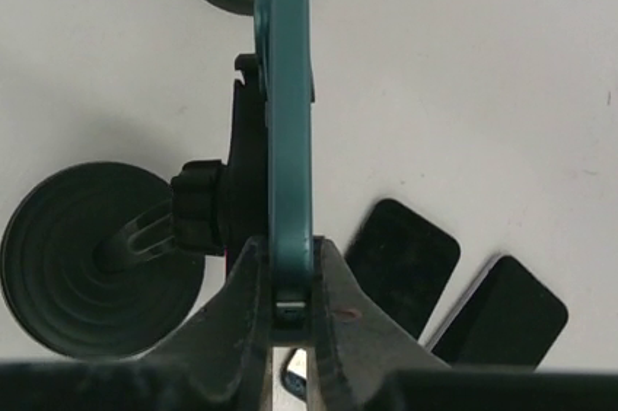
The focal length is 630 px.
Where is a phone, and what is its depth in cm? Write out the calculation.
Pixel: (499, 328)
Endpoints: (463, 298), (543, 359)
Size in the image = √((543 - 463)² + (359 - 298)²) = 101 px
Real size ≈ 7.3 cm
Distance = focal length × real size / size in the image = 630 × 7.3 / 101 = 45.5 cm
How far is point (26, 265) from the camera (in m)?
0.350
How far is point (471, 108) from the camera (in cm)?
48.0
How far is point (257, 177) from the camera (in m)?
0.169
